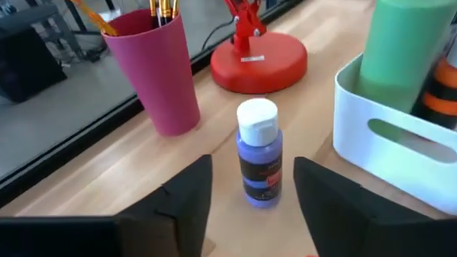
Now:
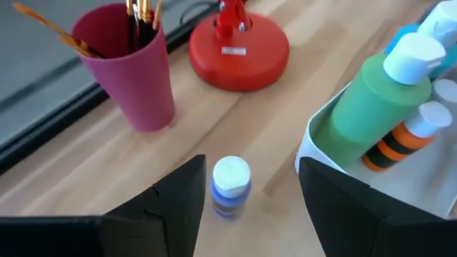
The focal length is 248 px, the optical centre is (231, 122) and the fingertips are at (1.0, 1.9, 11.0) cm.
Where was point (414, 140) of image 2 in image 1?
out of view
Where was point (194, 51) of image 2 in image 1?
[215, 65]
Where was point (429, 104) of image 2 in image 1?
out of view
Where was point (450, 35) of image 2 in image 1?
out of view
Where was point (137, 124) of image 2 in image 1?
[163, 126]
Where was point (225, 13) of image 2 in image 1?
[239, 24]
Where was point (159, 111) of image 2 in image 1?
[184, 114]
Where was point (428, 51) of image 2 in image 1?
out of view
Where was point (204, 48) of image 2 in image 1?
[224, 60]
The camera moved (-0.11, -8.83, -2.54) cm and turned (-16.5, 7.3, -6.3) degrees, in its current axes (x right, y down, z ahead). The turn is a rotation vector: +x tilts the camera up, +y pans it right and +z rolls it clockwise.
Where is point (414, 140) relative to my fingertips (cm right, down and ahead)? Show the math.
Match in image 1: out of view, so can't triangulate
Depth ≈ 22.3 cm
Right of the camera ≈ 16.7 cm
Down from the camera ≈ 1.6 cm
From the fingertips = (right, down, depth) - fingertips = (16.7, 1.6, 22.3) - (1.0, 1.9, 11.0) = (15.7, -0.3, 11.3) cm
Between the fingers? no
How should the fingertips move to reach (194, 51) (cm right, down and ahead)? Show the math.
Match in image 1: (215, 65)
Lens distortion: small
With the camera's turn undone = (215, 65) rotated by (16.5, -7.3, 6.3) degrees = (190, -23)
Shift in y = -23 - 51 = -74 px
Pixels from centre = -23 - 122 = -145 px
Depth = (focal length * move down - pixels from centre * move ahead) / shift = (248 * (-8.83) - (-145) * (-2.54)) / (-74) = (-2189.84 - 368.3) / (-74) = -2558.14 / (-74) = 34.6 cm
Right of the camera = (x - centre x) * depth / focal length = (194 - 231) * 34.6 / 248 = -5.2 cm
Down from the camera = (y - centre y) * depth / focal length = (51 - 122) * 34.6 / 248 = -9.9 cm
From the fingertips = (right, down, depth) - fingertips = (-5.2, -9.9, 34.6) - (1.0, 1.9, 11.0) = (-6.2, -11.8, 23.6) cm
Between the fingers? no
